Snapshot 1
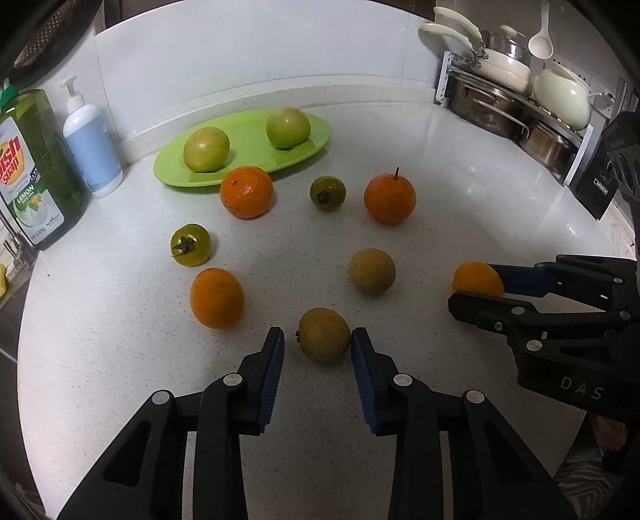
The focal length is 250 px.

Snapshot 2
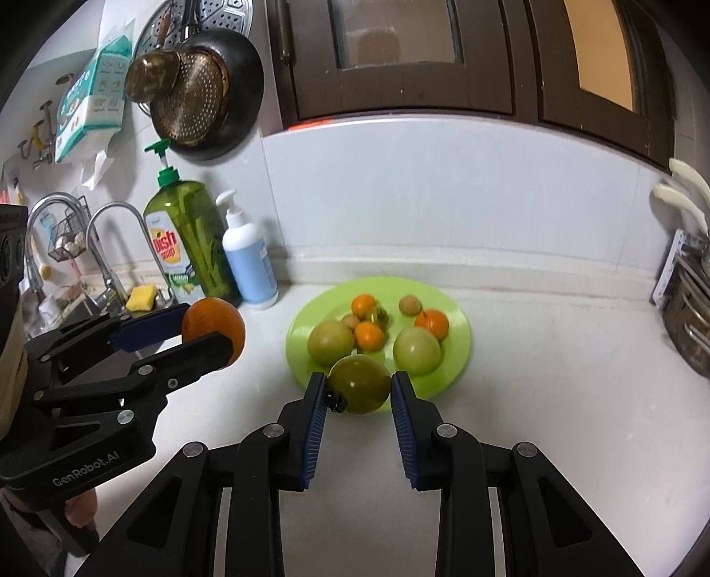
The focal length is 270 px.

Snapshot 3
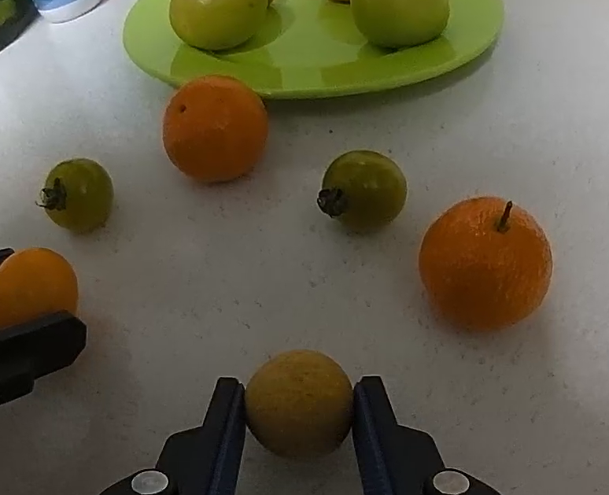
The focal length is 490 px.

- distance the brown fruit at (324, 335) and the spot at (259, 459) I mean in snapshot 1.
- Roughly 7.2 cm.
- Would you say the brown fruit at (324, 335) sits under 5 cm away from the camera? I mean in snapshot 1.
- No.
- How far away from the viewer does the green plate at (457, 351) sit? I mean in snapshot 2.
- Roughly 28.4 cm.
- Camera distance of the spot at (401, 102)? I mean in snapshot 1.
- Roughly 45.2 cm.
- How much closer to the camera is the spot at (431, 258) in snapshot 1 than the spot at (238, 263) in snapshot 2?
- 18.7 cm.
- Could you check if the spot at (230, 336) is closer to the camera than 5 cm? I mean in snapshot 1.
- No.
